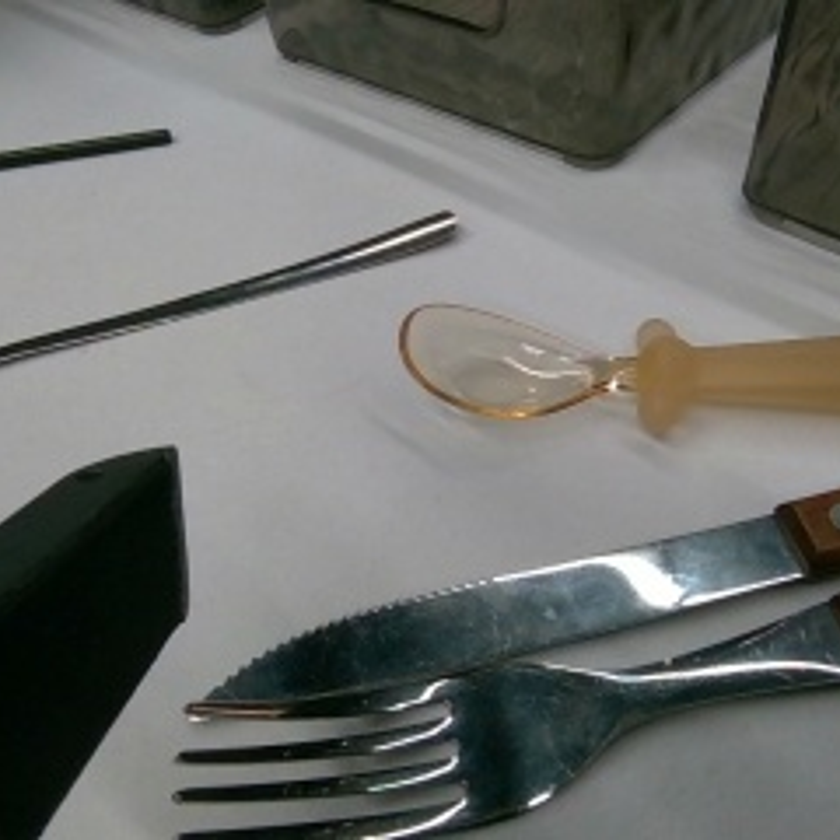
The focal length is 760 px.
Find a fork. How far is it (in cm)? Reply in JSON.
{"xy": [484, 740], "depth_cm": 12.0}
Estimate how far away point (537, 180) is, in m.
0.216
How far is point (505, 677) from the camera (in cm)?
12.5
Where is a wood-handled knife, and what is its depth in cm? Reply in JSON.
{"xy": [537, 617], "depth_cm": 13.2}
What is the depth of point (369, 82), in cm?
25.8
